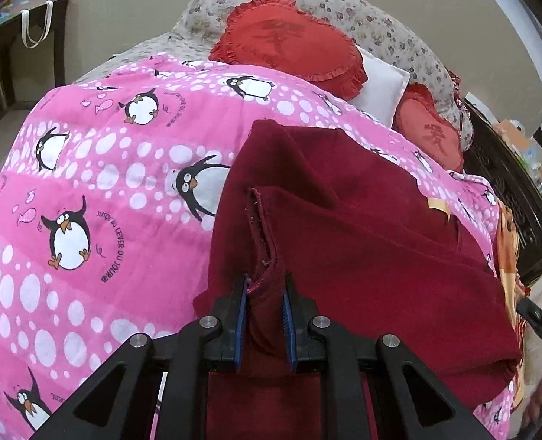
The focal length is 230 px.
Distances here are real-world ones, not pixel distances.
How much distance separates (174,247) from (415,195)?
0.739ft

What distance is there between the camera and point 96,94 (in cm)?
16.3

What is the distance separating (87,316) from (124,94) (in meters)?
0.21

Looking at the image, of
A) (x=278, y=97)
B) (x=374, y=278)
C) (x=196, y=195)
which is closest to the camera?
(x=374, y=278)

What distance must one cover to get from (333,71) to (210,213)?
0.51 meters

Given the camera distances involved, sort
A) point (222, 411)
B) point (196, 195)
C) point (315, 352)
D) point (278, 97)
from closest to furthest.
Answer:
point (315, 352), point (222, 411), point (196, 195), point (278, 97)

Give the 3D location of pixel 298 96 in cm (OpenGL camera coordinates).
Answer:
(3.3, 14.4, -23.8)

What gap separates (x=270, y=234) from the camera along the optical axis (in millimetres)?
107

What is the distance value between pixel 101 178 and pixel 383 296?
0.23m

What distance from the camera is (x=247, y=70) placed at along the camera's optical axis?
0.25m

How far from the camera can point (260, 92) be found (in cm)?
21.5

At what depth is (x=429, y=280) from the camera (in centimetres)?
16.0

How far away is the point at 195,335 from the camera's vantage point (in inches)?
2.63

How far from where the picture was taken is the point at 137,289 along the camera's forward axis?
0.12m

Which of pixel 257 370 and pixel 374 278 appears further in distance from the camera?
pixel 374 278

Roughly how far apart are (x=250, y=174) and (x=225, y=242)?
0.04 metres

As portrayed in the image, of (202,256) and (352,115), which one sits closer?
(202,256)

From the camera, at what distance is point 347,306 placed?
126 mm

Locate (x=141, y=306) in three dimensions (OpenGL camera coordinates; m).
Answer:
(-0.080, -0.053, -0.118)

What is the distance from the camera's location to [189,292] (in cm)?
13.7

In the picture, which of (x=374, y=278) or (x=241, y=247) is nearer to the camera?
(x=241, y=247)

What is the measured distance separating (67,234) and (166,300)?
8.6 centimetres

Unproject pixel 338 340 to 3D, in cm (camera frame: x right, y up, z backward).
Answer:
(2.3, -4.0, -6.6)
